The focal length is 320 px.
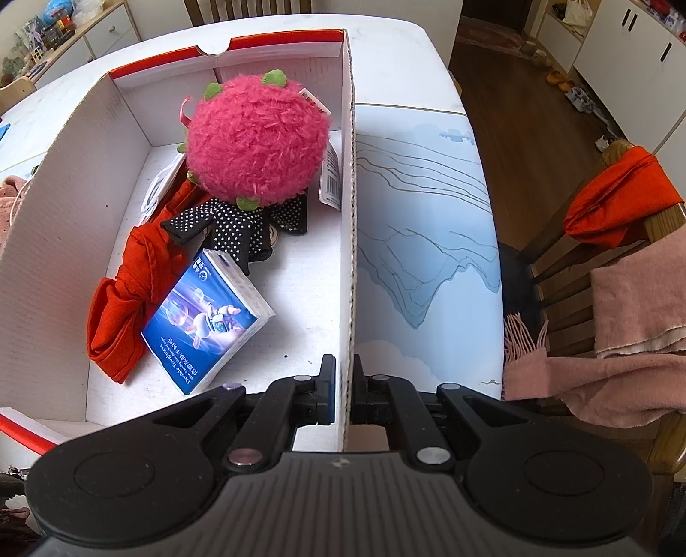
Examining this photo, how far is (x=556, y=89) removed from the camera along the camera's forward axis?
5.430 feet

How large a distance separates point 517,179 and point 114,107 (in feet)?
5.01

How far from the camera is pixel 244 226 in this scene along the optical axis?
0.19 meters

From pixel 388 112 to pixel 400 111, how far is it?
13 mm

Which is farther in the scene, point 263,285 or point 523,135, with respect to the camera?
point 523,135

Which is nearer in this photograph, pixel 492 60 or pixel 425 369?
pixel 425 369

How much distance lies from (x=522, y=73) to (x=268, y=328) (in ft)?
8.47

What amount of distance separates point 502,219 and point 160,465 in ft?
4.41

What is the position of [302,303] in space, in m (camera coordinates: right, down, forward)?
(-0.030, 0.008, 0.204)

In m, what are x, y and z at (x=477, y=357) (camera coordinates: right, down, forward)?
(0.084, 0.043, 0.189)

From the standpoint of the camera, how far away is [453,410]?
0.07m

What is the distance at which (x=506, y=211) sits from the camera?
3.872ft

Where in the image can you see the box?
[350,240]

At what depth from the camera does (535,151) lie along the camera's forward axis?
136.2cm

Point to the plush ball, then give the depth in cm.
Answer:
(257,141), 15.6 cm

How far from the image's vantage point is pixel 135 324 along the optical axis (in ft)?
0.57

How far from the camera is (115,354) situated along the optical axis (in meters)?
0.16

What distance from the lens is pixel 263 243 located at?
202mm

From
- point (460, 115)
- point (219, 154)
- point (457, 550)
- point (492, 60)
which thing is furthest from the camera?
point (492, 60)
